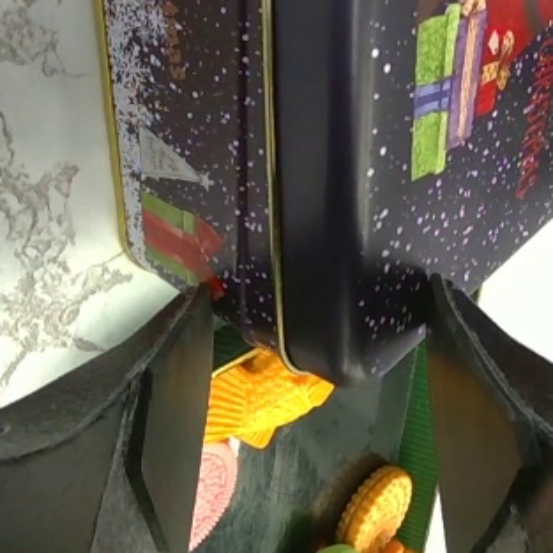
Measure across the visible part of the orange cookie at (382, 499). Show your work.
True size: about 3.9 cm
Endpoints: (356, 546), (400, 470)
Size in pixels = sqrt((400 - 356)^2 + (546 - 470)^2) = 88 px
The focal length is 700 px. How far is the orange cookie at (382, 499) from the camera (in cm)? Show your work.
Depth = focal length * true size / size in pixels = 700 * 3.9 / 88 = 31.0 cm
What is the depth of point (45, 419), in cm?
7.8
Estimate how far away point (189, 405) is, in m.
0.116
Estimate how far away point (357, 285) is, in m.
0.123
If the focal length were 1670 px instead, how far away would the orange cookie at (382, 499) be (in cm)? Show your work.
Depth = focal length * true size / size in pixels = 1670 * 3.9 / 88 = 74.0 cm
